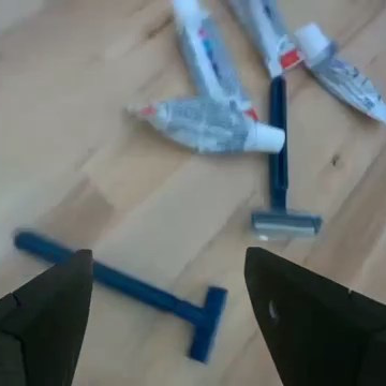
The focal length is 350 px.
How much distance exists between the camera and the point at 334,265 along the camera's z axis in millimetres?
240

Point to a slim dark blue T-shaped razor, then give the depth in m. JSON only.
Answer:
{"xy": [138, 292], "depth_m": 0.178}

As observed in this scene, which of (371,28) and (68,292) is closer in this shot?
(68,292)

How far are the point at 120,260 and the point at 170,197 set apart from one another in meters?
0.047

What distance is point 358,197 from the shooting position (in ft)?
0.876

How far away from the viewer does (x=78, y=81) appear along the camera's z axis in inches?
7.96

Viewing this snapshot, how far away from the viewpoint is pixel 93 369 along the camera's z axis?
0.161m

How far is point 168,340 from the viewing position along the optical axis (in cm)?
18.1

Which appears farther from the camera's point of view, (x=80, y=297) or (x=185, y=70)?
(x=185, y=70)

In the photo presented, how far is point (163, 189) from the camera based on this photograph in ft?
0.672

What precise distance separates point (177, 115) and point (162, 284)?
94 mm

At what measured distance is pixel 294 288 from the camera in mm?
83

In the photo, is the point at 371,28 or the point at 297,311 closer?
the point at 297,311

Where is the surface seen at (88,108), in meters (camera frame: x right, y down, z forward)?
(-0.062, -0.050, 0.200)

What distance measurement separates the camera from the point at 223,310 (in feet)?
0.650

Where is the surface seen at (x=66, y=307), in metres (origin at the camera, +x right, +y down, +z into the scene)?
(-0.028, 0.026, 0.075)

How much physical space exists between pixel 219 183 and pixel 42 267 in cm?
11.6

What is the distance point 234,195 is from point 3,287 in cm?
14.2
